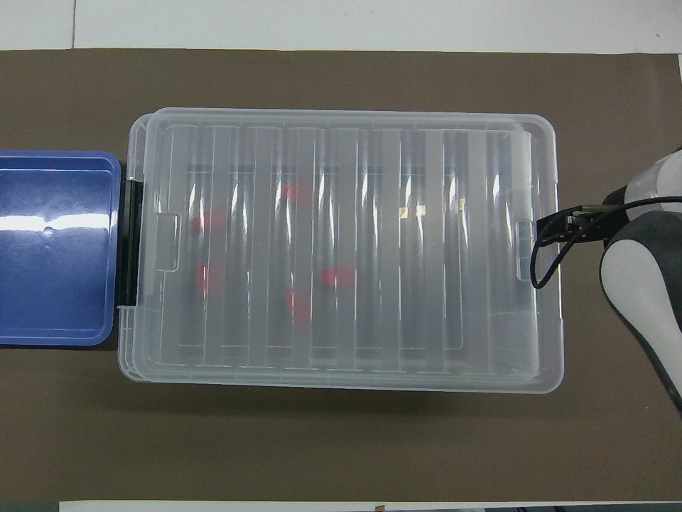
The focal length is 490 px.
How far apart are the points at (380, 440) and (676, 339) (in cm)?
53.5
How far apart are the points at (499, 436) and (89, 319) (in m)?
0.724
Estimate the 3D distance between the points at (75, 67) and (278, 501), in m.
0.845
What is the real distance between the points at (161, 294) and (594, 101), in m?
0.837
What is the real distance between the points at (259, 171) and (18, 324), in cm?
50.5
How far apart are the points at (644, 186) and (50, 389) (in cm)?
87.0
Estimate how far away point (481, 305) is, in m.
0.668
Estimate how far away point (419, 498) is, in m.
0.812
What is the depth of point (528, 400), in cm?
82.7
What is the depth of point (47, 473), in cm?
80.8
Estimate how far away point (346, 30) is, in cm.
91.2
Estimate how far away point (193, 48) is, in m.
0.897
